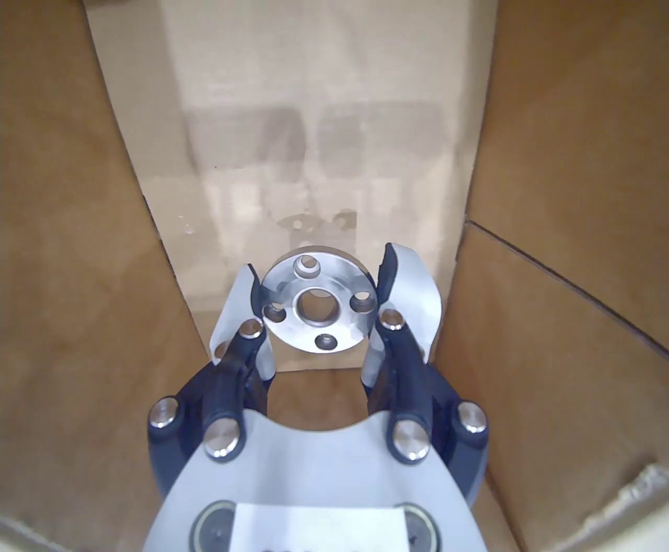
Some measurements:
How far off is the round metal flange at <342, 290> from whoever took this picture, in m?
I'd estimate 0.112 m.

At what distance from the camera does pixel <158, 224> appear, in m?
I'd estimate 0.170 m.

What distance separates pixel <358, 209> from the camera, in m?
It's about 0.166 m away.

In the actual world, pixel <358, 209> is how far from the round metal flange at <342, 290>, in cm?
Around 7.5 cm, point to point.

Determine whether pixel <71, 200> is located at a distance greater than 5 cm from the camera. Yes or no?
Yes.

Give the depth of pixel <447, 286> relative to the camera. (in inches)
Roughly 7.9 in from the viewpoint.

